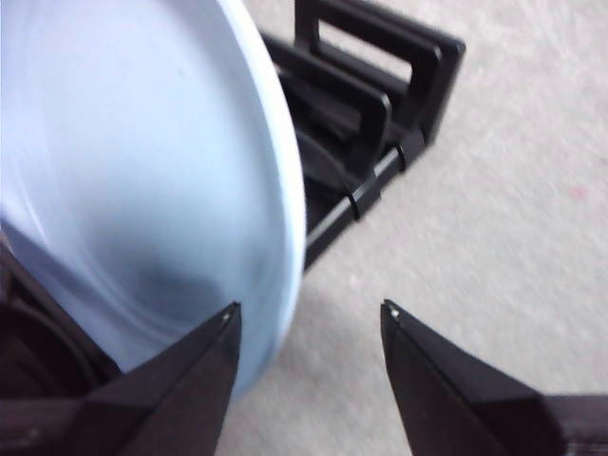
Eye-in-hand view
proximity winner the rack at pixel x=380, y=95 vs the blue plate at pixel x=143, y=171	The blue plate
pixel x=171, y=123 observed depth	161 millimeters
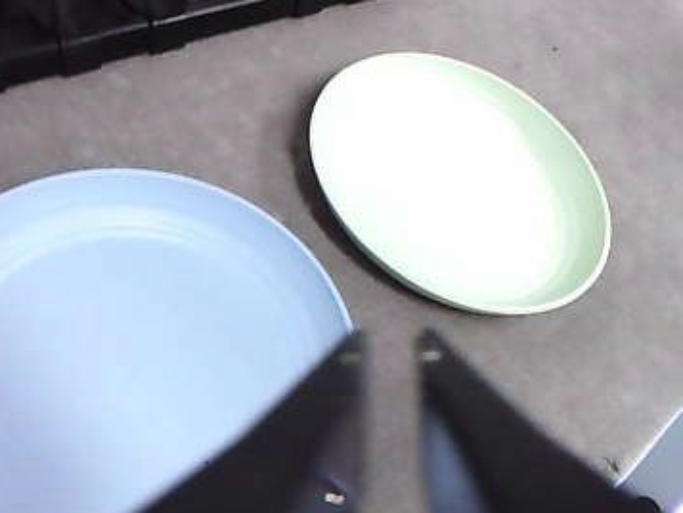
proximity winner pixel x=79, y=487 vs pixel x=561, y=322	Pixel x=79, y=487
pixel x=494, y=188 observed depth	555 millimeters
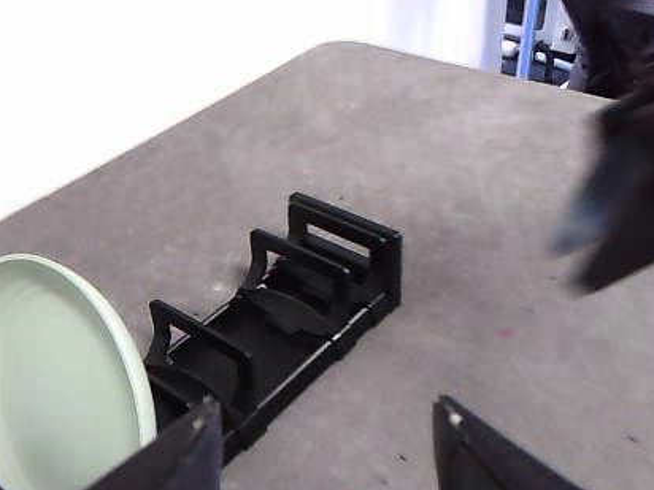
proximity winner the green plate at pixel x=38, y=379 vs the rack at pixel x=284, y=324	The green plate
pixel x=145, y=132 observed depth	920 millimeters
